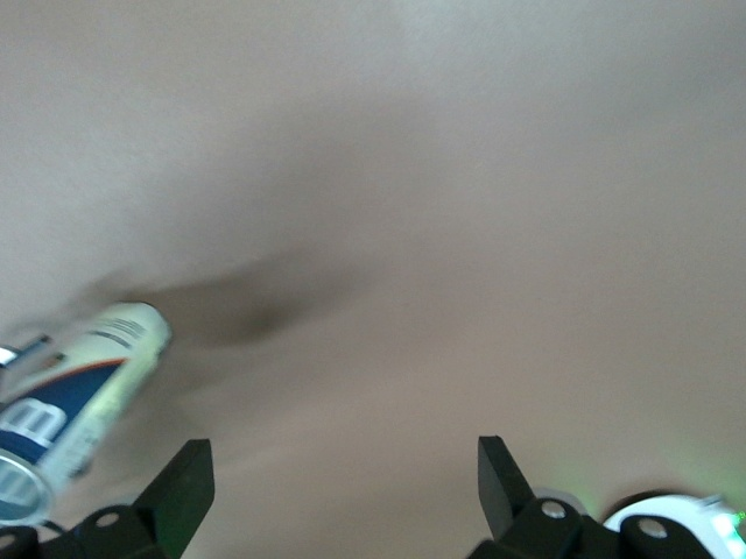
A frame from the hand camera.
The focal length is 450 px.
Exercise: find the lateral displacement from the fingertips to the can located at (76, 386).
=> Looks like 8.7 in to the left.
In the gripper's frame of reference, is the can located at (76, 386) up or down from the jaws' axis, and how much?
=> The gripper should go 1.7 in down.
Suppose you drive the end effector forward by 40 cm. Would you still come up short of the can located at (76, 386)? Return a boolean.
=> False
